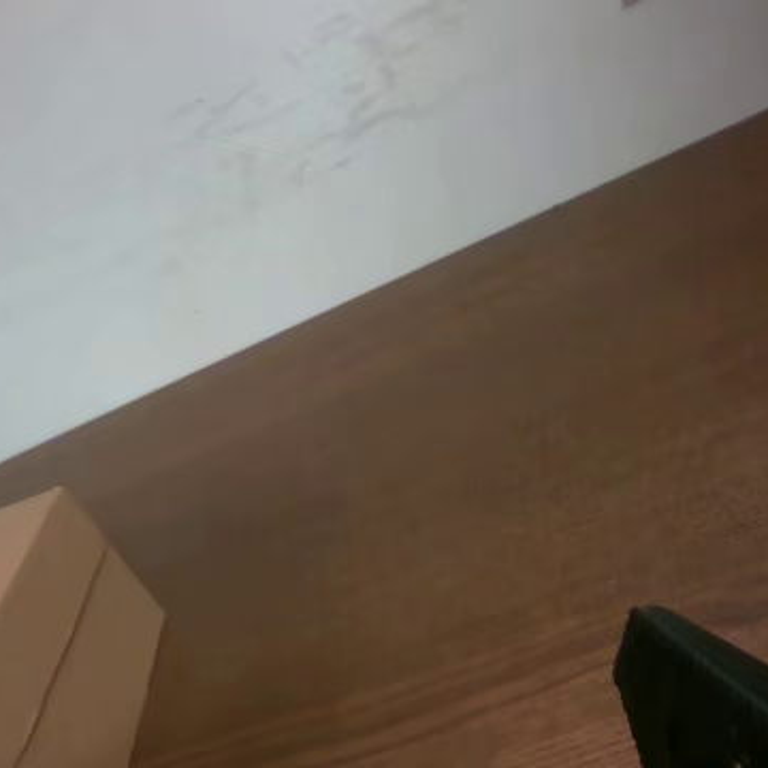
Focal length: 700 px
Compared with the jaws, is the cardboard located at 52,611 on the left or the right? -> From what I can see, left.
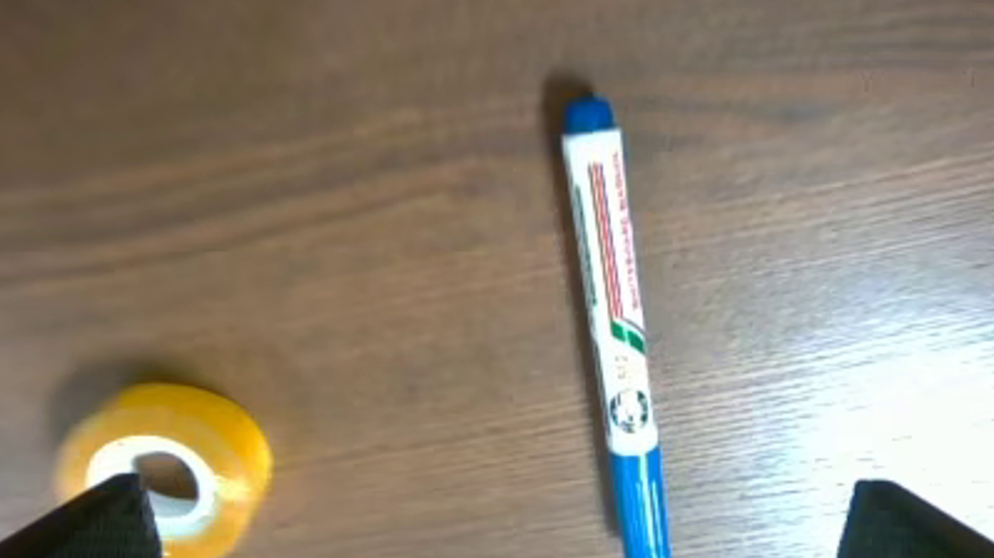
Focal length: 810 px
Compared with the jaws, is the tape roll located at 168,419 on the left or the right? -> From what I can see, left.
